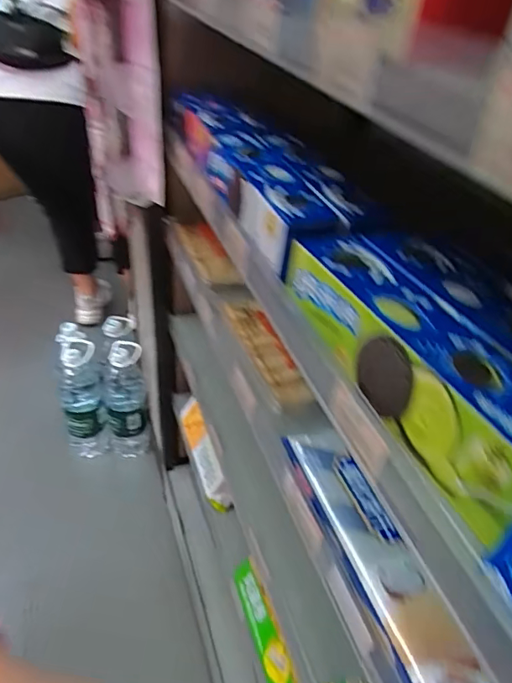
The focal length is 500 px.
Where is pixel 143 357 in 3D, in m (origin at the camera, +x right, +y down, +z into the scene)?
(-0.274, 0.038, 1.209)

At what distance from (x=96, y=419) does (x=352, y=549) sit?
1020 millimetres

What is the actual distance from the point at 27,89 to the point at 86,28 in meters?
0.549

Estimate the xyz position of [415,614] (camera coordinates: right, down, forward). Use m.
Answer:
(0.101, 0.173, 0.315)

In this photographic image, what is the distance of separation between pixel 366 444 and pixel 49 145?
3.865 feet

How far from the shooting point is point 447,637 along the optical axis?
0.300 meters

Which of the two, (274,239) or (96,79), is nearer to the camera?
(274,239)

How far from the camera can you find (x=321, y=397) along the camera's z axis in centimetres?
32.2

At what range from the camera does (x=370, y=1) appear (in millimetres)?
224

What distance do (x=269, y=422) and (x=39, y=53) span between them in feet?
3.232

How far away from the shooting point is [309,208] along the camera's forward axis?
38.9 centimetres

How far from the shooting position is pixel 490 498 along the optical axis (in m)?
0.226

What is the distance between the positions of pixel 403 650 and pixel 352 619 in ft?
0.162

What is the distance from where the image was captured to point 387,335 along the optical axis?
0.271 m

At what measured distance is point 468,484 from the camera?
0.236 m

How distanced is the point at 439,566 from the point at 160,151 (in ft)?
1.899

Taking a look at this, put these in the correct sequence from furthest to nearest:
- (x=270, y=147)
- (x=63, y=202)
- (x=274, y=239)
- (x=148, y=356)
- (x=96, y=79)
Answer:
(x=63, y=202) → (x=148, y=356) → (x=96, y=79) → (x=270, y=147) → (x=274, y=239)

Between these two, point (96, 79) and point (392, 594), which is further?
point (96, 79)

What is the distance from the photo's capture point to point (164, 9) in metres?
0.545

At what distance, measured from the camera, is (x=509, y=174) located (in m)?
0.164

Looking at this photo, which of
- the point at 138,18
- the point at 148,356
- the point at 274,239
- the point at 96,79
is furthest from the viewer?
the point at 148,356

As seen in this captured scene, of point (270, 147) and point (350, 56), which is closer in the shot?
point (350, 56)

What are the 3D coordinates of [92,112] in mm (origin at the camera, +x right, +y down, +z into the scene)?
(-222, -312, 677)
